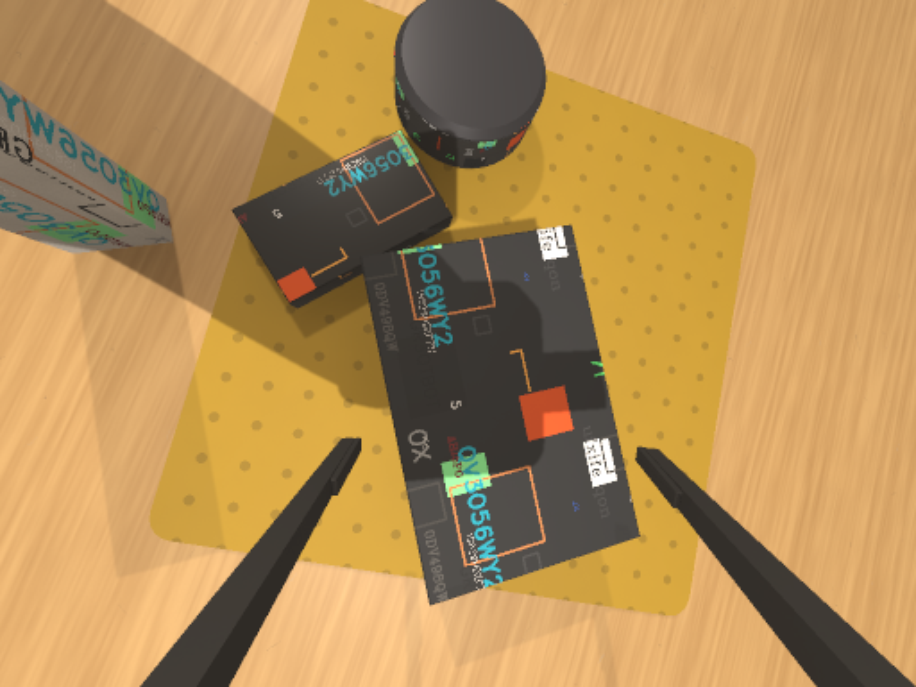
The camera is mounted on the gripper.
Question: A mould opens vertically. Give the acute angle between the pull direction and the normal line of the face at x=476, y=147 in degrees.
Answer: 88

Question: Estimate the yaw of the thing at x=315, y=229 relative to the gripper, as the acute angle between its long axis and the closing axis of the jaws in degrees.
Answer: 33

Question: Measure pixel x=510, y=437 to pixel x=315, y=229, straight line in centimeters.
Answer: 14.6

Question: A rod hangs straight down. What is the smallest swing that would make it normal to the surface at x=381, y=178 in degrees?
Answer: 0

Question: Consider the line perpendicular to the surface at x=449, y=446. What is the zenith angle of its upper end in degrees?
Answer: 0

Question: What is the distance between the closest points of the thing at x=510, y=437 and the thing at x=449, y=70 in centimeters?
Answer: 6.2

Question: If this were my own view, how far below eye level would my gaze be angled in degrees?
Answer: 80

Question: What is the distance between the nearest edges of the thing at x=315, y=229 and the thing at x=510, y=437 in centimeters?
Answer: 1.0

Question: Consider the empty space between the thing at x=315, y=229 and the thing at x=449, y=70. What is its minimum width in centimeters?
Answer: 0.6

